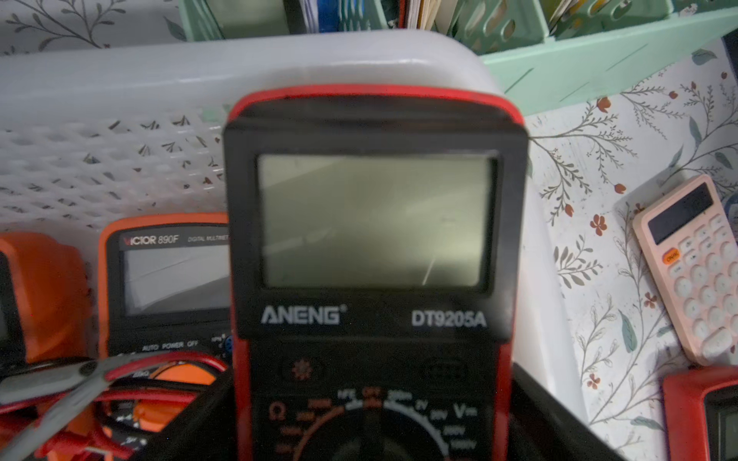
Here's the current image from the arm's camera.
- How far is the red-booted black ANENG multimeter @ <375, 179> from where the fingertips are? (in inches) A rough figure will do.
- Around 3 in
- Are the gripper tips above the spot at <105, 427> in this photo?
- Yes
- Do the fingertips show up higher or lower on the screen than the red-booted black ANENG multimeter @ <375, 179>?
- Lower
